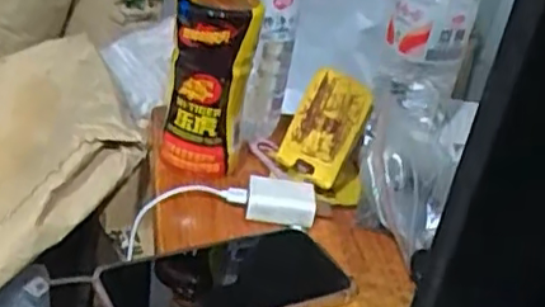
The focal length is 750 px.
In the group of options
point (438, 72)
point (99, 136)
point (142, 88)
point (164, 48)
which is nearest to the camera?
point (438, 72)

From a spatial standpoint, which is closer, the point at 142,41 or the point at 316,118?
the point at 316,118

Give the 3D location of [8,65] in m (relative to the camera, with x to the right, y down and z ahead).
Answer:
(-0.311, -0.104, 0.863)

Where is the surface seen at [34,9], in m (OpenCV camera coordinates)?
(-0.428, -0.261, 1.328)

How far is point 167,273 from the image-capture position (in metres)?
0.686

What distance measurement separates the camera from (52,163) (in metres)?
0.750

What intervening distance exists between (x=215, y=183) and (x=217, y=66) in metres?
0.108

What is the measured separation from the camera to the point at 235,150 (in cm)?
63.3

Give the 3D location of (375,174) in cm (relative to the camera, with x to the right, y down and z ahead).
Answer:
(8.0, 1.7, 59.8)

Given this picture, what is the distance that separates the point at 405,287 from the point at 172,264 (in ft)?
0.741

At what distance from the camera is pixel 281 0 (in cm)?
62.6

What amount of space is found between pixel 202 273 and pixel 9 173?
0.262 meters

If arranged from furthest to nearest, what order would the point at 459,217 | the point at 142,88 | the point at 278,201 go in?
1. the point at 142,88
2. the point at 278,201
3. the point at 459,217

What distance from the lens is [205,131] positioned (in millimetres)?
610

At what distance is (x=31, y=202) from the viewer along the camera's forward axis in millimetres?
720

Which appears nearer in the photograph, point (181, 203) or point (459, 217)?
point (459, 217)

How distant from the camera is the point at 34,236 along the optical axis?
703 mm

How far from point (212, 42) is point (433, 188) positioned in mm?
208

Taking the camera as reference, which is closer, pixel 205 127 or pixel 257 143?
pixel 205 127

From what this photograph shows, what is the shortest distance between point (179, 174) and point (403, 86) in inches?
8.95

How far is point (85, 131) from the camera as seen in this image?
74.0 centimetres

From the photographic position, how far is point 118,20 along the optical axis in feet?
4.590

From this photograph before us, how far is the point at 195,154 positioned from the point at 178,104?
43mm
